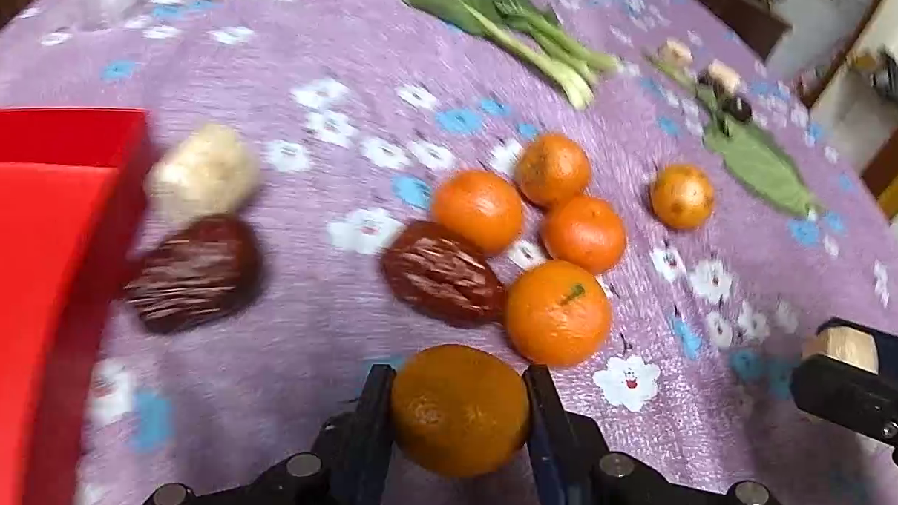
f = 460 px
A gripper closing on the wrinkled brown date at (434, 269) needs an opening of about 3 centimetres.
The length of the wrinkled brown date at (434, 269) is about 4 centimetres.
